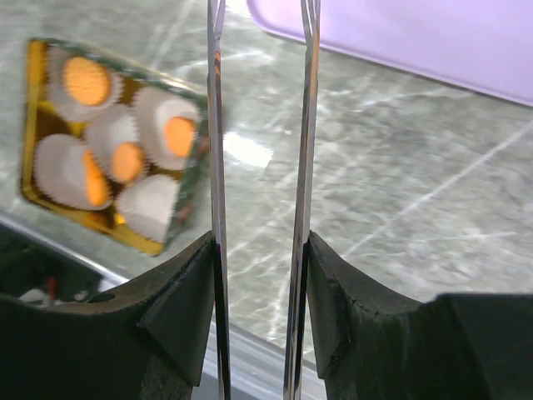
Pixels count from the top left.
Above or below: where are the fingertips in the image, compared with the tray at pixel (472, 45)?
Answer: below
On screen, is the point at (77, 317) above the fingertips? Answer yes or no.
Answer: no
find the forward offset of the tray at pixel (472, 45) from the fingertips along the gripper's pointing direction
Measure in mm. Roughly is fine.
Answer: 193 mm
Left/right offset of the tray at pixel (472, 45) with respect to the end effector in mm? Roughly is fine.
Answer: right by 172 mm
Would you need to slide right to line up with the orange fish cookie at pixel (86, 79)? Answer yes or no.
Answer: no
